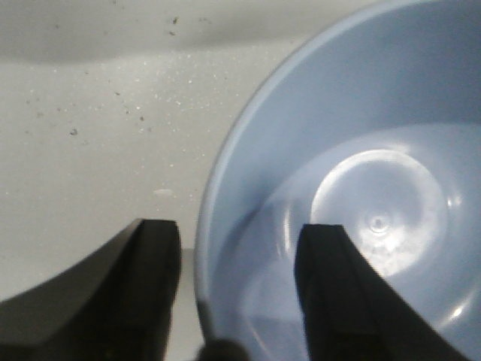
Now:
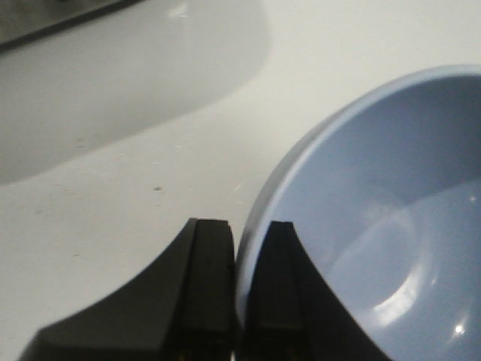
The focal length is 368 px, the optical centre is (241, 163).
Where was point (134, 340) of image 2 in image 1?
on the gripper
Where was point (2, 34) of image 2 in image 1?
out of view
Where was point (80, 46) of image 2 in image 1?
out of view
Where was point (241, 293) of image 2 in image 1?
moved
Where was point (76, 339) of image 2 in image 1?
on the gripper
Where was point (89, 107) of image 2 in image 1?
out of view
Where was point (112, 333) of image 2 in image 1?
on the gripper
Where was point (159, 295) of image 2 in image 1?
on the gripper
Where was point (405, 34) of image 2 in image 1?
out of view
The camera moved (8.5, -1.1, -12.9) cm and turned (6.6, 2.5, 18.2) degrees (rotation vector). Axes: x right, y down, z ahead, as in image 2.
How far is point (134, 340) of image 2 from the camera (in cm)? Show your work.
Same point in image 1: it moves with the camera, so can't triangulate
Depth by eye: about 6.2 cm
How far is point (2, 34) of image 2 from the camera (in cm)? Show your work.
Same point in image 1: out of view, so can't triangulate
Depth by eye: about 24.8 cm
